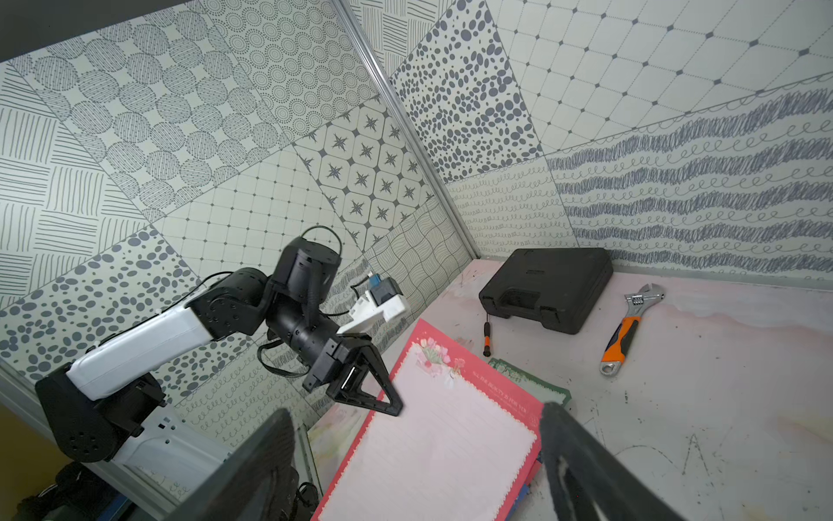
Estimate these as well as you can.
Laterally, the red-bordered sheet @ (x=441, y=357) lies away from the gripper tips by 3.1 centimetres right.
Depth-wise, along the approach, the red-bordered sheet lies in front of the fingers by 19.4 centimetres.
